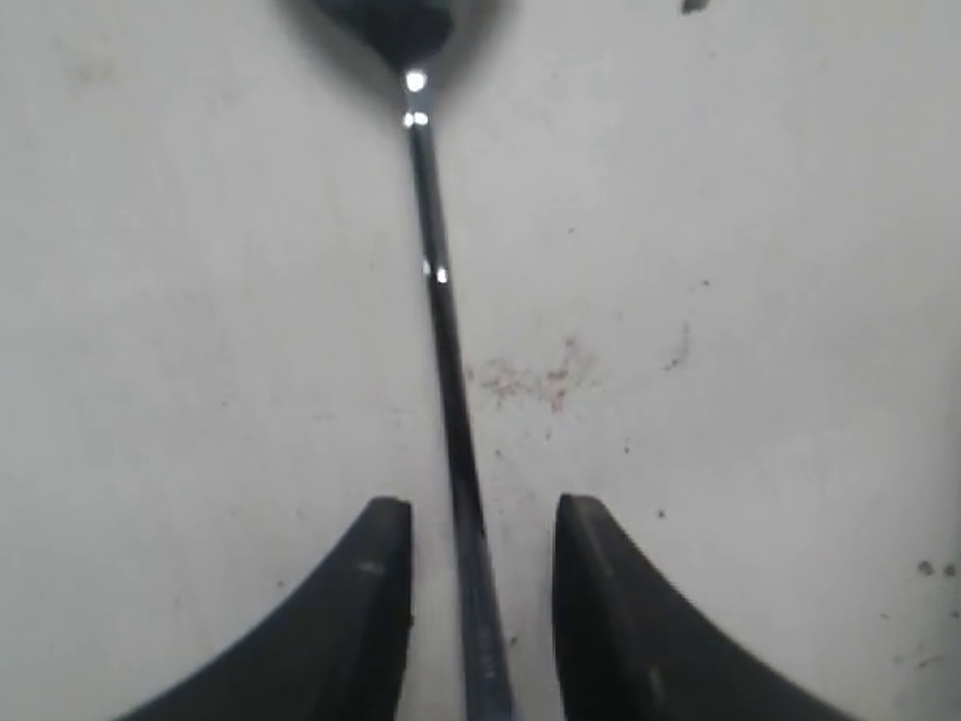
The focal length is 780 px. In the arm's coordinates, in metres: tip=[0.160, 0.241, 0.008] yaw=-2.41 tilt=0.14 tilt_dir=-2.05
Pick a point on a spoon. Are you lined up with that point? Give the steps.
Spoon: at (406, 32)
Going straight down, the gripper lands at: (472, 493)
Error right in the picture: about -0.011 m
Error up in the picture: about 0.076 m
Picture right, in the arm's axes = (cos(yaw), sin(yaw)) = (cos(-2.41), sin(-2.41)) = (-0.744, -0.668)
Picture up, in the arm's axes = (-sin(yaw), cos(yaw)) = (0.668, -0.744)
Move = error right * picture right + error up * picture up = -0.011 * (-0.744, -0.668) + 0.076 * (0.668, -0.744) = (0.059, -0.049) m
Target = tip + move = (0.160, 0.241) + (0.059, -0.049) = (0.219, 0.192) m
Distance to move = sqrt(0.059^2 + (-0.049)^2) = 0.077 m
Lined up (within 0.02 m)? 0.077 >= 0.02, so no
